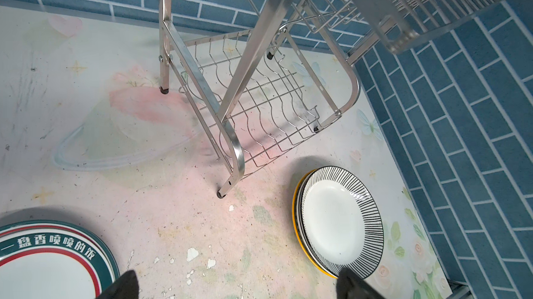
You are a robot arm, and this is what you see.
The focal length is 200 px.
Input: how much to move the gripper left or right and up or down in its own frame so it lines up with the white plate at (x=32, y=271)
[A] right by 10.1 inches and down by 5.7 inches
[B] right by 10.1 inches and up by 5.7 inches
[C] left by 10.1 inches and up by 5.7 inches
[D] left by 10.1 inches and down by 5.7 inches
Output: D
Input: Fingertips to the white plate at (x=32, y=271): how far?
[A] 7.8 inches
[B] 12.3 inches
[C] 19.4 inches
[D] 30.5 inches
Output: B
